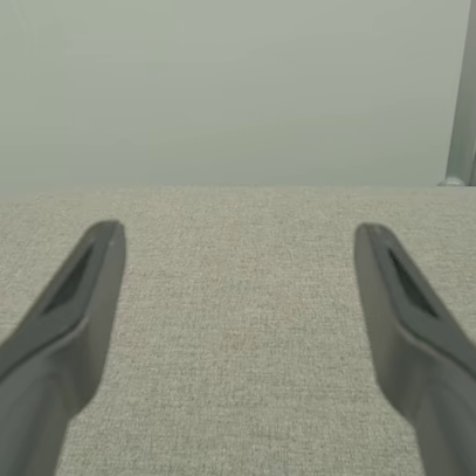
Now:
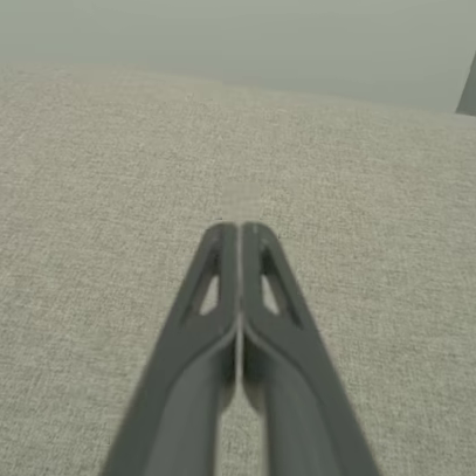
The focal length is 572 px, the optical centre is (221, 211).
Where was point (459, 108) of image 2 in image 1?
[447, 171]
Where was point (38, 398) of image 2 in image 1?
out of view
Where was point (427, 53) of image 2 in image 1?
[406, 124]
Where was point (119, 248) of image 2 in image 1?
[113, 379]
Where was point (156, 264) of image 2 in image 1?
[149, 392]
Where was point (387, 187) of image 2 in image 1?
hidden
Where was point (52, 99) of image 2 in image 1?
[46, 230]
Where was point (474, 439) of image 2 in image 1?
out of view
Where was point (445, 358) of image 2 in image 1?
hidden
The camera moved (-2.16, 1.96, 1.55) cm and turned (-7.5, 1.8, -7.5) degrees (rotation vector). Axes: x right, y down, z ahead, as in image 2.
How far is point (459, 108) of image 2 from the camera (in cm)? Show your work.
Same point in image 1: (447, 171)
Lens distortion: small
Without the rotation = (447, 171) rotated by (7.5, -1.8, 7.5) degrees = (438, 125)
Parallax in x = 438 - 459 = -21 px
Pixels from centre = 438 - 221 = 217 px
Depth = (focal length * move right - pixels from centre * move ahead) / parallax = (572 * (-2.16) - 217 * 1.55) / (-21) = (-1235.52 - 336.35) / (-21) = -1571.87 / (-21) = 74.9 cm
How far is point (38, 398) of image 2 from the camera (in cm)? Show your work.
Same point in image 1: out of view, so can't triangulate
Depth ~ 20.9 cm
